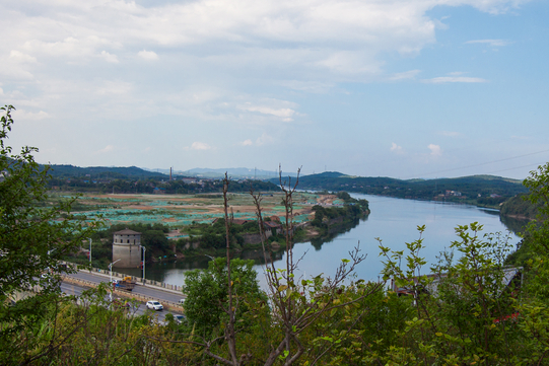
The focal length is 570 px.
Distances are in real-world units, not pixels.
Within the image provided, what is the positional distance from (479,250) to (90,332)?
945 centimetres

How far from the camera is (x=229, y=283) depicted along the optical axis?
15.8 ft

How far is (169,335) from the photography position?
42.2ft

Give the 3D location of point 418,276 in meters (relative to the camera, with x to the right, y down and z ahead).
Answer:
(1.59, 1.03, 6.05)

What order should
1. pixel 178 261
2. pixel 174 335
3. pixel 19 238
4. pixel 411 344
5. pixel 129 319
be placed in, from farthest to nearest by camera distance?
pixel 178 261, pixel 129 319, pixel 174 335, pixel 411 344, pixel 19 238

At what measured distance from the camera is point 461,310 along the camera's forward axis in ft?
18.7

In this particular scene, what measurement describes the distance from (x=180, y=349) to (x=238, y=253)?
3376 cm

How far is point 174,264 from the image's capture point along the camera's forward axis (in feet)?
210

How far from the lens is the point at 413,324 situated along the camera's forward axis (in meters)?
5.18

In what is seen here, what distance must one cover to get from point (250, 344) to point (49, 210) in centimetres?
618

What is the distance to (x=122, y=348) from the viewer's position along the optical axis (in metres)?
11.9

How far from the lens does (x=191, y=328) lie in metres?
15.9

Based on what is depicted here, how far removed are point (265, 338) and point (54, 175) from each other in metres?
6.59

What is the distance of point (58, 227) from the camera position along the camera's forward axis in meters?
5.57

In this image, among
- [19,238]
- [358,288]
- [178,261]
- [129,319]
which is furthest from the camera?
[178,261]

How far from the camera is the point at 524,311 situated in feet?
16.7

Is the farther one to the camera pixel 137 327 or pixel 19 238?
pixel 137 327

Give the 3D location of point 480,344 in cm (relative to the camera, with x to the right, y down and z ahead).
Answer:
(213, 167, 555)

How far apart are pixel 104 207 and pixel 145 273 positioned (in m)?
17.8

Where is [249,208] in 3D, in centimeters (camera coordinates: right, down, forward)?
(-35, 38, 815)

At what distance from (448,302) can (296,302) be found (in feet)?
5.71

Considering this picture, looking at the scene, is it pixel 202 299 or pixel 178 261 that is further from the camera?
pixel 178 261

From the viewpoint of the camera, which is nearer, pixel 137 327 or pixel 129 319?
pixel 137 327
